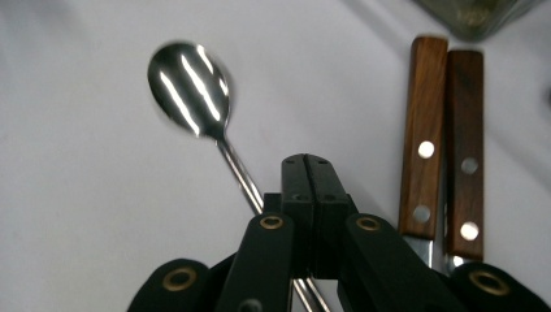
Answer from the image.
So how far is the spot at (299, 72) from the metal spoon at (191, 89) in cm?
5.6 cm
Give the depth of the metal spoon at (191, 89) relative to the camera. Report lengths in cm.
13.6 cm
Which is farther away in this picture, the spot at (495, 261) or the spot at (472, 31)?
The spot at (472, 31)
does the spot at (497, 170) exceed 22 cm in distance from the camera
No
